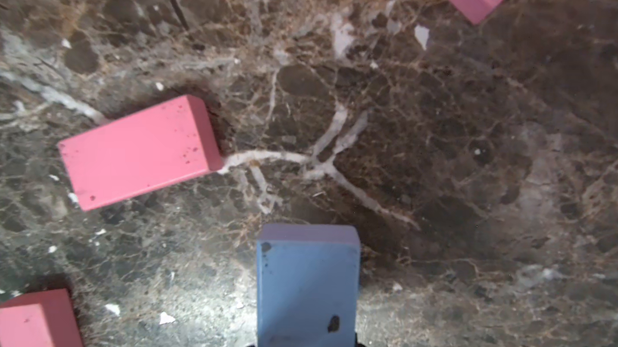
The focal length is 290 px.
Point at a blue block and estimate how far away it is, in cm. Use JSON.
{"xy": [306, 256], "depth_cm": 7.8}
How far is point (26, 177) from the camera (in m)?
0.139
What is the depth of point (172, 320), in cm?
14.1
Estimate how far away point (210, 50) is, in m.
0.121
